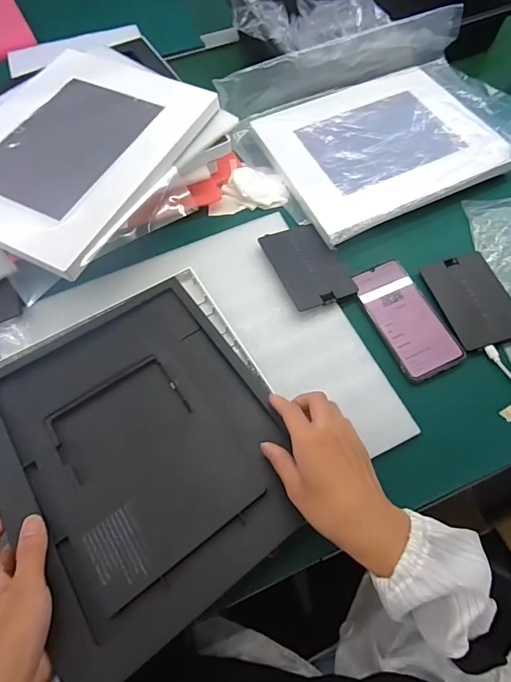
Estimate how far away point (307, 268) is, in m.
0.516
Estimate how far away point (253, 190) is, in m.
0.584
